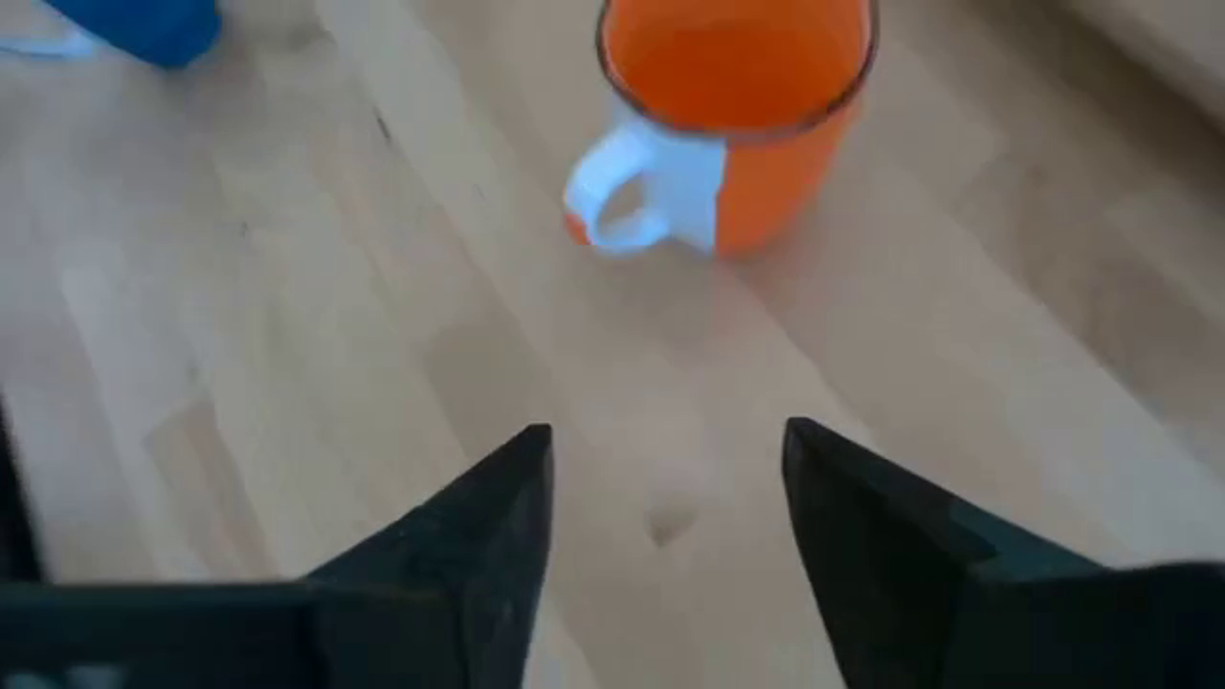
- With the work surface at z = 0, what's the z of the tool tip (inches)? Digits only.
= 5.9
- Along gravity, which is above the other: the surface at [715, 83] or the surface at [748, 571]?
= surface at [715, 83]
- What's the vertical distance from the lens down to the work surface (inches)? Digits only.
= 10.2
